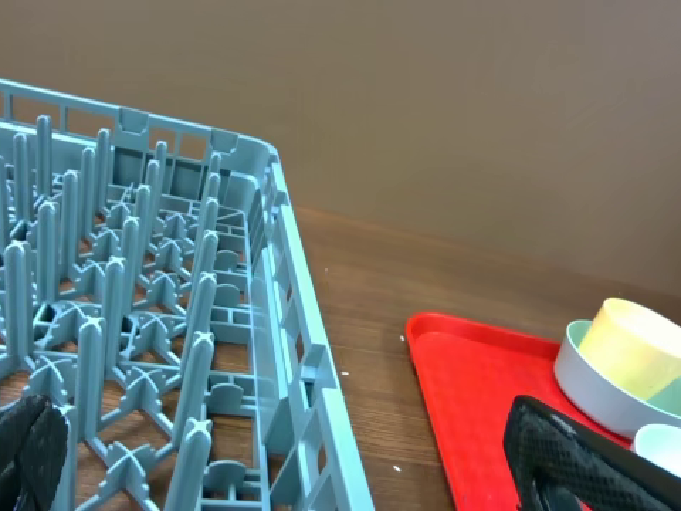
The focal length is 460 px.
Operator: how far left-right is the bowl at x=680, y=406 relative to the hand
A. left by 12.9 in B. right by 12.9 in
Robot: B
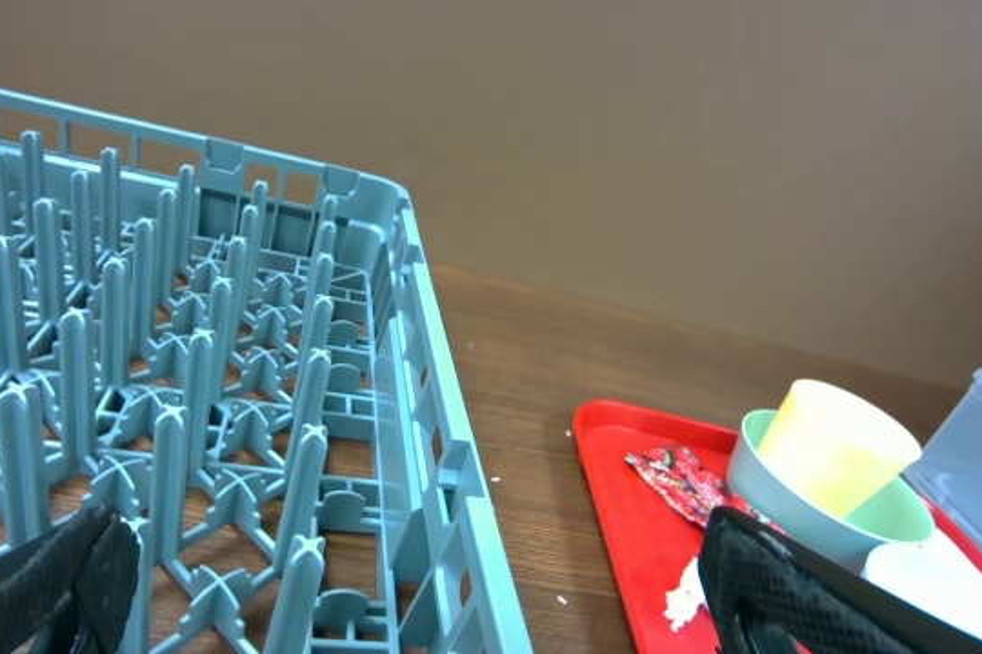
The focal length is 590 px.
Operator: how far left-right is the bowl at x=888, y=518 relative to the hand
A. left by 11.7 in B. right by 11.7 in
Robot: B
